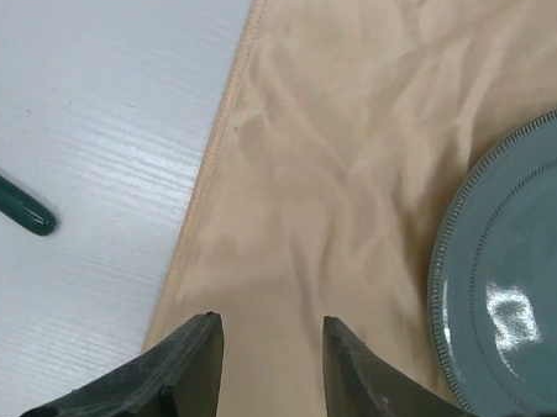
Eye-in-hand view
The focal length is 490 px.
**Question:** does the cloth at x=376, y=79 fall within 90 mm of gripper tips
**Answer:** nope

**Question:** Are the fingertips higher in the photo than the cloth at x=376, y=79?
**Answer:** nope

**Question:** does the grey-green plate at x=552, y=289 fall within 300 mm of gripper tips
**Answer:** yep

